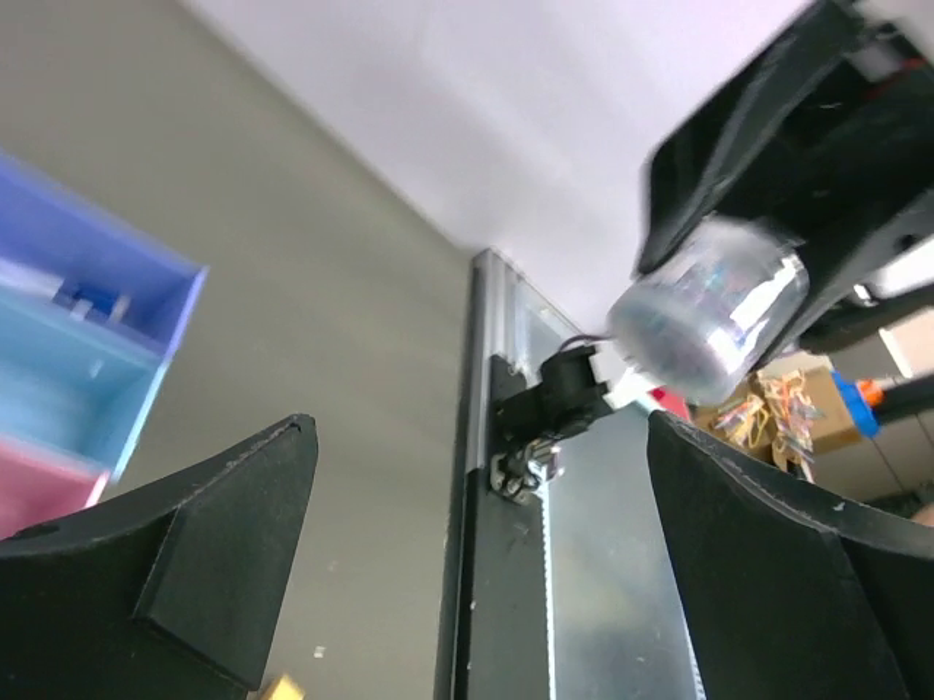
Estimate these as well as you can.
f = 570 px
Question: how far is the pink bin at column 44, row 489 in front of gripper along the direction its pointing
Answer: 47 mm

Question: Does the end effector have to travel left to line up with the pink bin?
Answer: Yes

